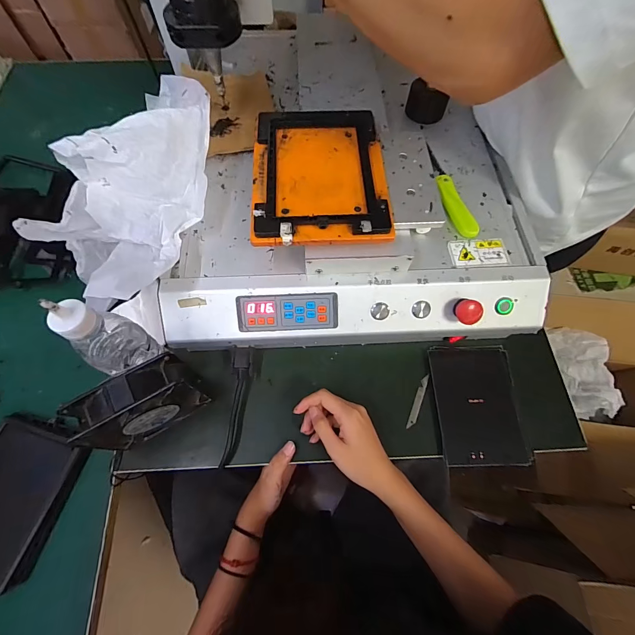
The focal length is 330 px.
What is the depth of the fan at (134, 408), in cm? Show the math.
Edge pixels: (71, 443), (194, 371)
Actual size across the line of sight ≈ 16.5 cm
Apparent size = √((194 - 71)² + (443 - 371)²) = 143 px
Distance = focal length · actual size / apparent size = 330 · 16.5 / 143 = 38.1 cm
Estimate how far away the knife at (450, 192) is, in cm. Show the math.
Edge pixels: (426, 147), (478, 234)
Actual size across the line of sight ≈ 13.1 cm
Apparent size = √((478 - 426)² + (234 - 147)²) = 101 px
Distance = focal length · actual size / apparent size = 330 · 13.1 / 101 = 42.8 cm
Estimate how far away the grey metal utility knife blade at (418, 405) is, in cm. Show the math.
Edge pixels: (426, 375), (409, 428)
Actual size across the line of sight ≈ 7.4 cm
Apparent size = √((426 - 409)² + (428 - 375)²) = 56 px
Distance = focal length · actual size / apparent size = 330 · 7.4 / 56 = 43.6 cm
